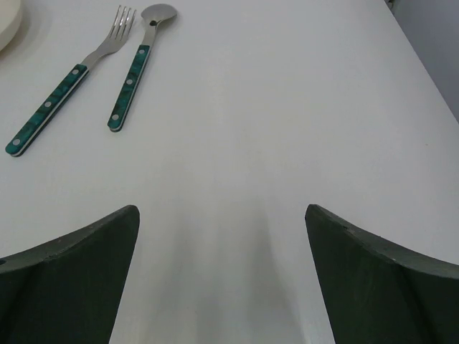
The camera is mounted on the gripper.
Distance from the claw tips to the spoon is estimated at 30.5cm.
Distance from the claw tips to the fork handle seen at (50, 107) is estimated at 21.6cm.
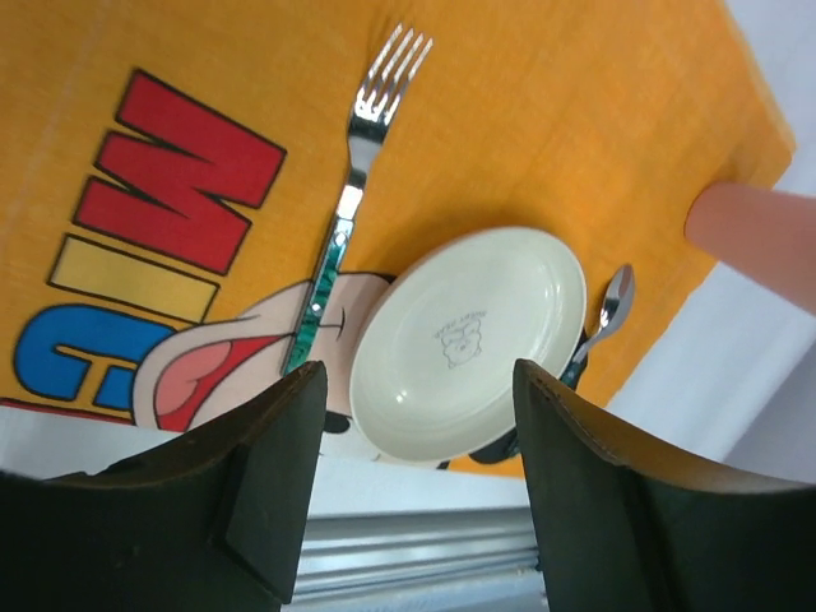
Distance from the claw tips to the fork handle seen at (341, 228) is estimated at 15.4cm.
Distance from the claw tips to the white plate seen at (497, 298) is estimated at 23.0cm.
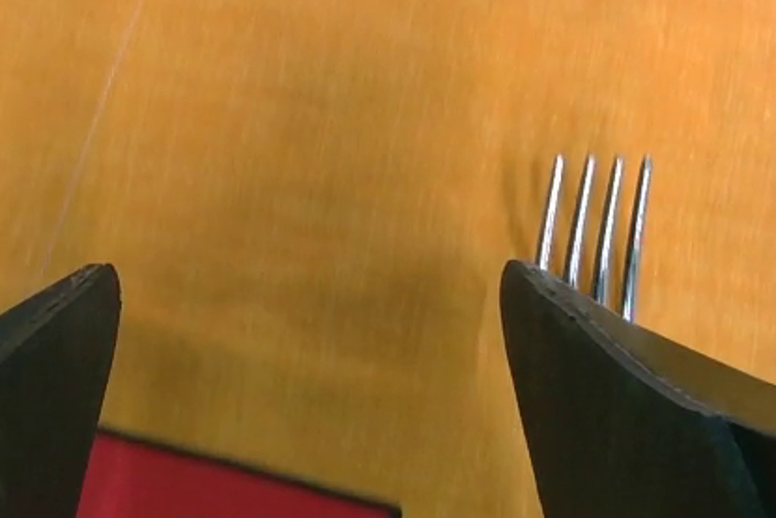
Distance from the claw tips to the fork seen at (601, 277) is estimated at 6.5cm.
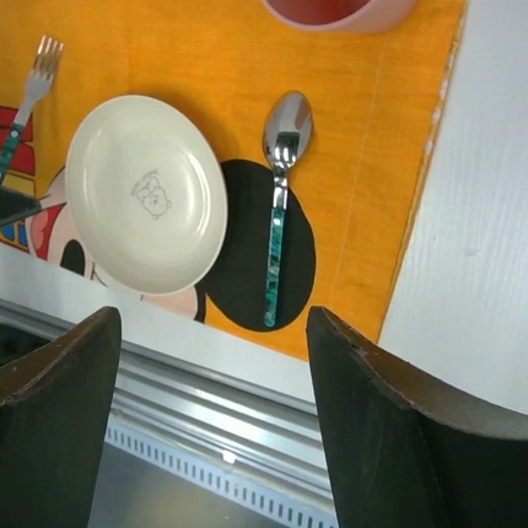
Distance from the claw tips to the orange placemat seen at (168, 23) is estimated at 36.6cm.
